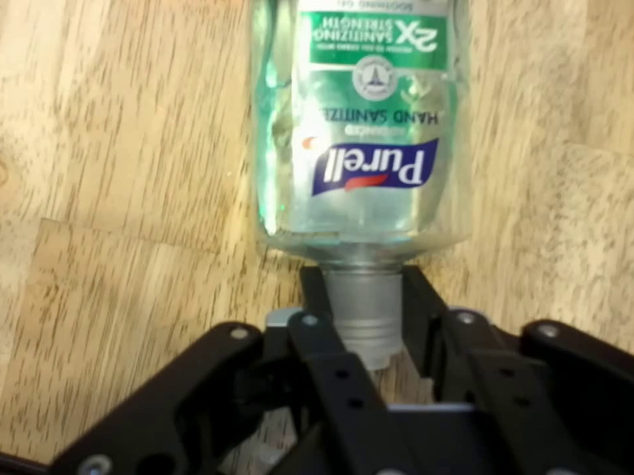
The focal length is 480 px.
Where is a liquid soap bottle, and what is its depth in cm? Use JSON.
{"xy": [366, 132], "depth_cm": 14.0}
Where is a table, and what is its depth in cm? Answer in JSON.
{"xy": [132, 165], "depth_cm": 17.4}
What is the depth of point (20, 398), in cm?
16.9
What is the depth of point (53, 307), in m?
0.17
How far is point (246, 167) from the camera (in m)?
0.18
